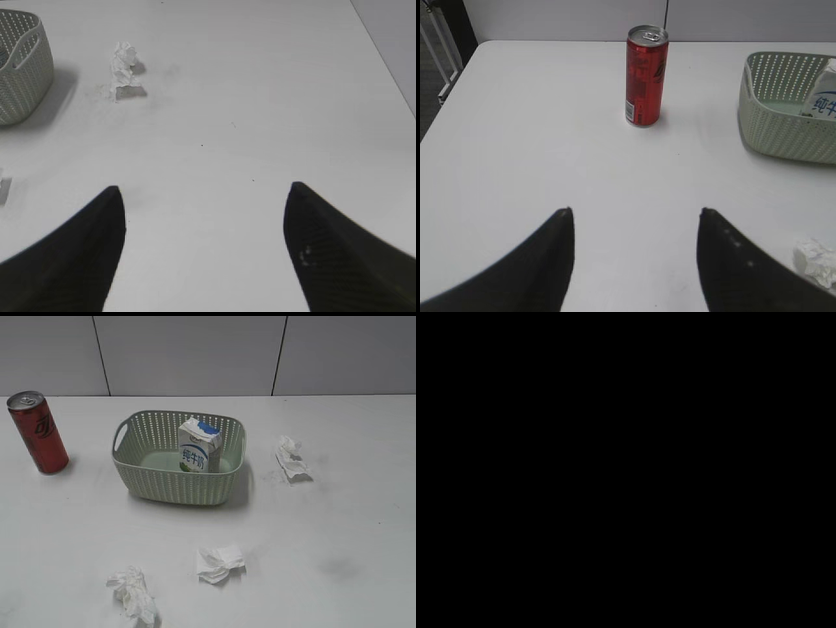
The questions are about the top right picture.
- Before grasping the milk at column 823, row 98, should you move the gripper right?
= Yes
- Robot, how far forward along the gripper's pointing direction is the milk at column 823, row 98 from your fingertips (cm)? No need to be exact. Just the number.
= 35
